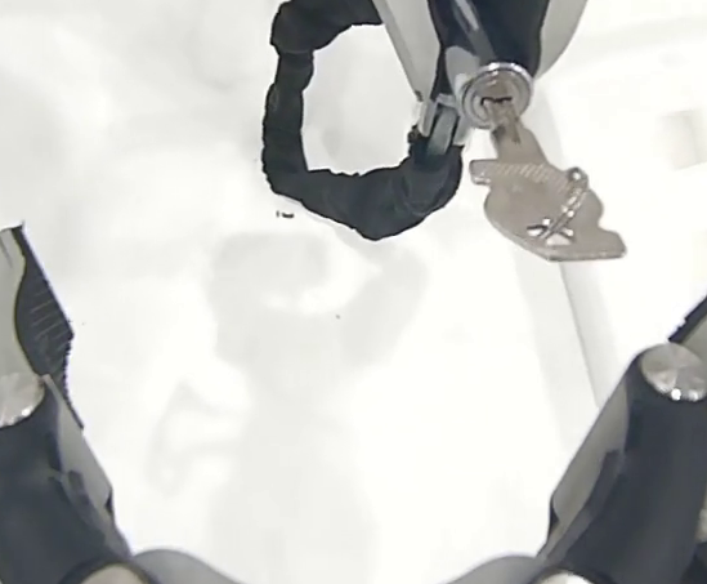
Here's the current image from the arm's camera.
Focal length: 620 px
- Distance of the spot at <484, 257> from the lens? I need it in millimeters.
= 447
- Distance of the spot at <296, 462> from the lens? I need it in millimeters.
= 439
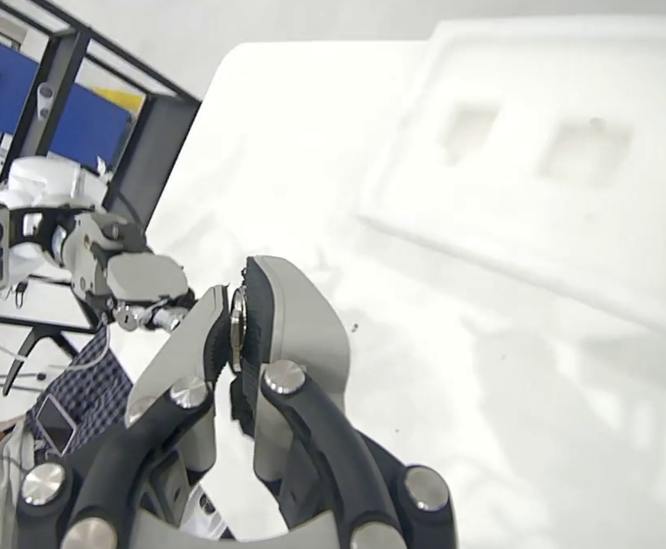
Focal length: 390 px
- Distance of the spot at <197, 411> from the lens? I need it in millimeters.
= 78
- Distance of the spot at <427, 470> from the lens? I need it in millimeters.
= 76
